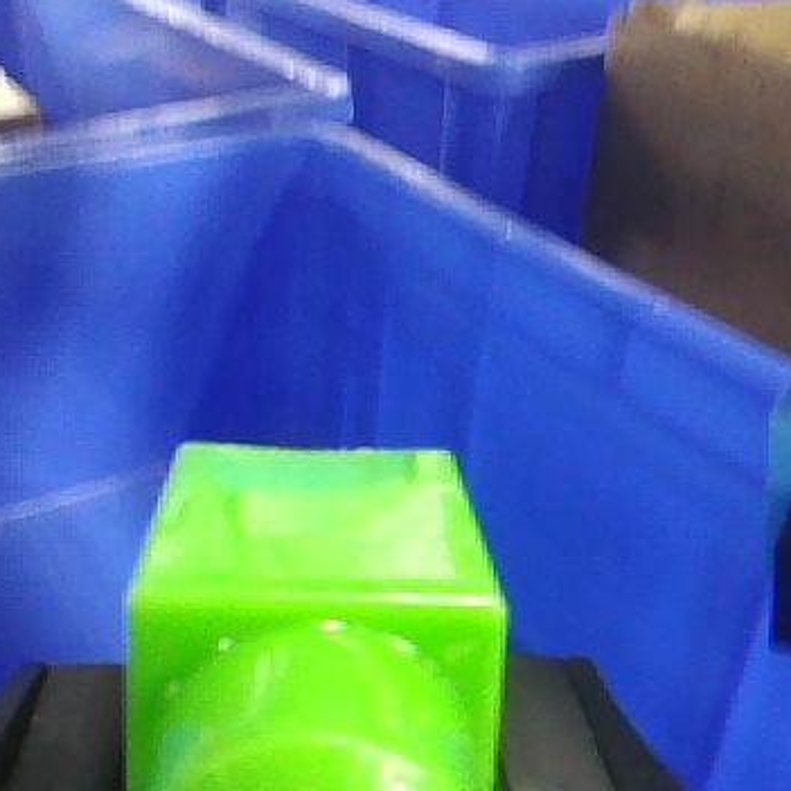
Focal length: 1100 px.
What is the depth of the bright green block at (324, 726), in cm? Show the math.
Physical span ≈ 3.0 cm
Opposite edges: (128, 724), (495, 728)
Span in the image = √((495 − 128)² + (728 − 724)²) = 367 px
Depth = focal length × physical span ÷ span in the image = 1100 × 3.0 ÷ 367 = 9.0 cm
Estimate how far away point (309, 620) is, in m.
0.090
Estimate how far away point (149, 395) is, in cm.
49.8
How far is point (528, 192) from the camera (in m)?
0.615
